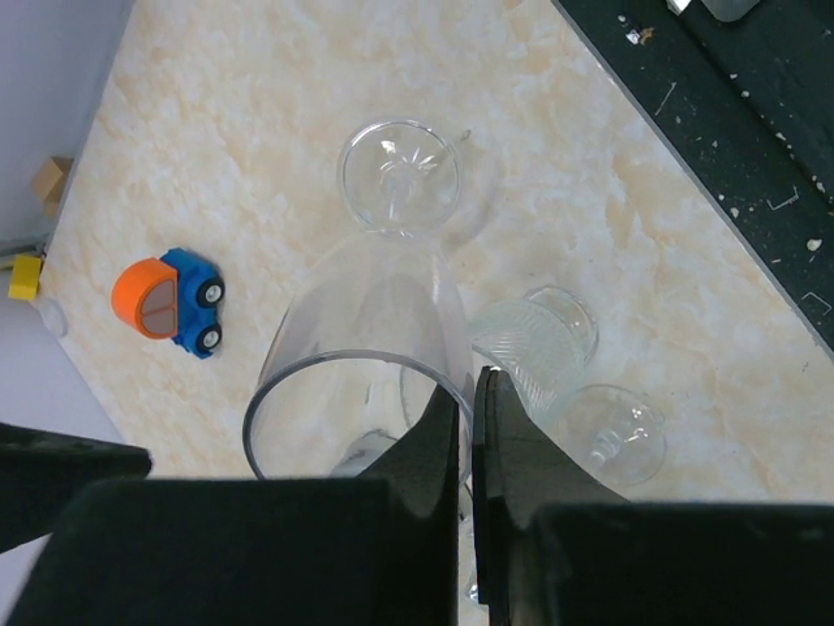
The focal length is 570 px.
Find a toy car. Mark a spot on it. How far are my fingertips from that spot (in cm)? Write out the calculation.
Where the fingertips would meet: at (478, 386), depth ≈ 14.9 cm
Toy car: at (167, 290), depth ≈ 46.6 cm
Ahead = object depth - fingertip depth = 46.6 - 14.9 = 31.7 cm
Right of the fingertips ≈ -25.9 cm
Down from the fingertips ≈ -3.8 cm
Total distance = √(ahead² + right² + down²) = √(31.7² + (-25.9)² + (-3.8)²) = 41.1 cm
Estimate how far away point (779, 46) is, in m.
0.25
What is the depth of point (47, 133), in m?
0.60
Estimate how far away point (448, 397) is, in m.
0.12
